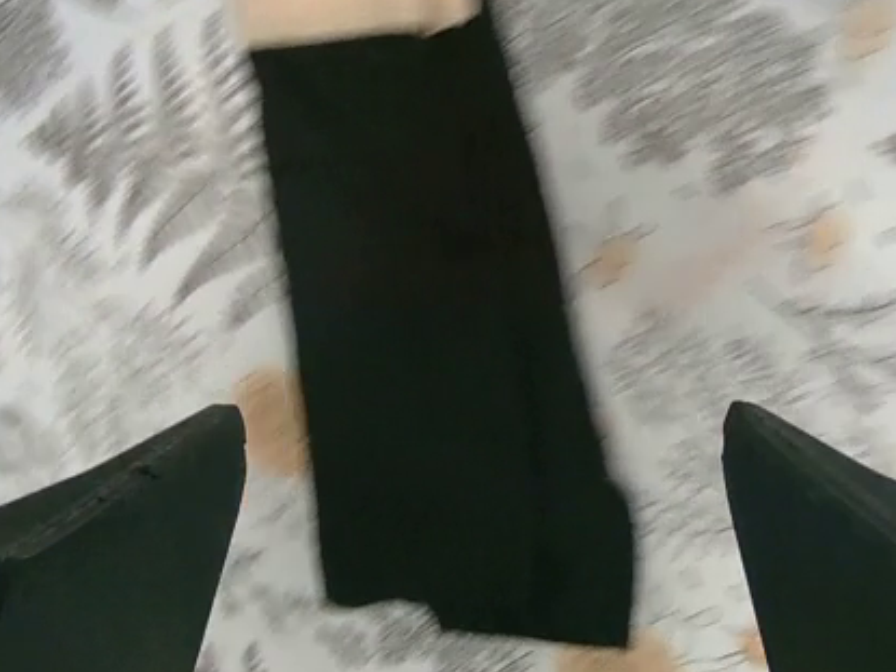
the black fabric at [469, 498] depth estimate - 28 centimetres
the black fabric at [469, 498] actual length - 20 centimetres
